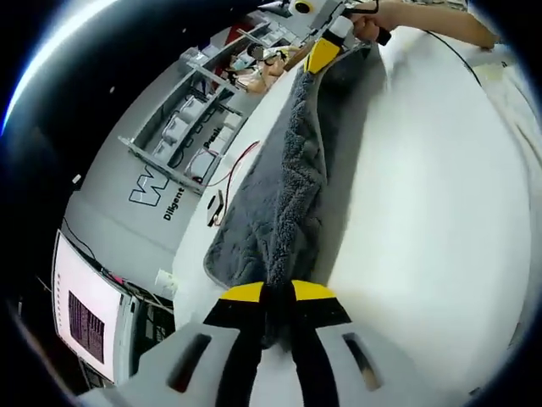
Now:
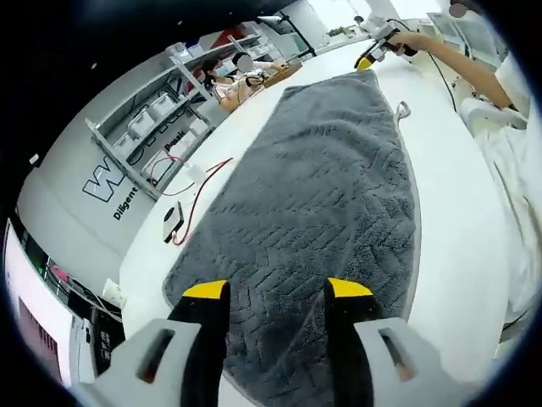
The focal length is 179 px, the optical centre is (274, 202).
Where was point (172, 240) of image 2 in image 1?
[214, 223]
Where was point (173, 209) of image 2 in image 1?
[214, 196]
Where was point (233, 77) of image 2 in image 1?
[253, 67]
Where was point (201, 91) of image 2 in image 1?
[227, 87]
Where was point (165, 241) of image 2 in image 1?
[208, 225]
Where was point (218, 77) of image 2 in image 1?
[238, 71]
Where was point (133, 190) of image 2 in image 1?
[179, 190]
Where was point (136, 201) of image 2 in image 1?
[184, 200]
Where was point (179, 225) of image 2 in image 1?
[219, 209]
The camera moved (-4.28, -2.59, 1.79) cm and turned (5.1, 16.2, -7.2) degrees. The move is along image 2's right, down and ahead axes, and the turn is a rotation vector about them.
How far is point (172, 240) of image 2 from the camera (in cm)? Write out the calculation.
Same point in image 1: (214, 223)
Lens distortion: too large to triangulate
Estimated depth ≈ 36.8 cm
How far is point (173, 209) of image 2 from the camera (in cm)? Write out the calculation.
Same point in image 1: (214, 196)
Lens distortion: too large to triangulate
Estimated depth ≈ 48.2 cm
